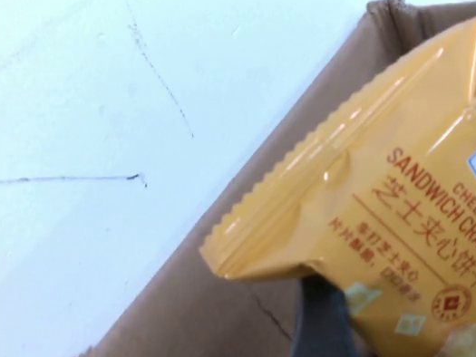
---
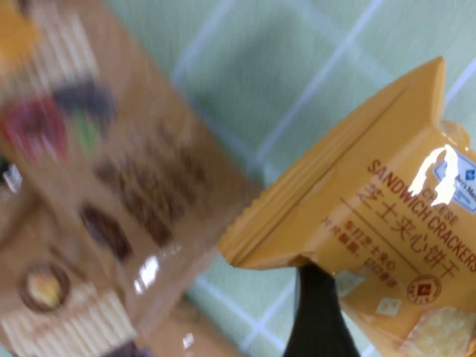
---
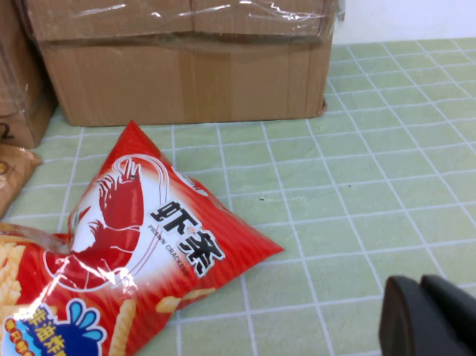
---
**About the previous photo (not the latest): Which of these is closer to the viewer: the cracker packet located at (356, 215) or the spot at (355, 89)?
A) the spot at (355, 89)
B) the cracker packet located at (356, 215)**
B

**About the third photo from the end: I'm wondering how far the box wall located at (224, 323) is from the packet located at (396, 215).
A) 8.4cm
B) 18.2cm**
B

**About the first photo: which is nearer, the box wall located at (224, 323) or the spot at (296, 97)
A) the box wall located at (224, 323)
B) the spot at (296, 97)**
A

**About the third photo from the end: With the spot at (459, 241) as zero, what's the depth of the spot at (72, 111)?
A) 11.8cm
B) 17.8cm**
A

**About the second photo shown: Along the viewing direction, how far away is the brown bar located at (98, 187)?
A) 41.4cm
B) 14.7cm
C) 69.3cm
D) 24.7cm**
B

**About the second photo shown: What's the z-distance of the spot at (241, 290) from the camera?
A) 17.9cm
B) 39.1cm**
A

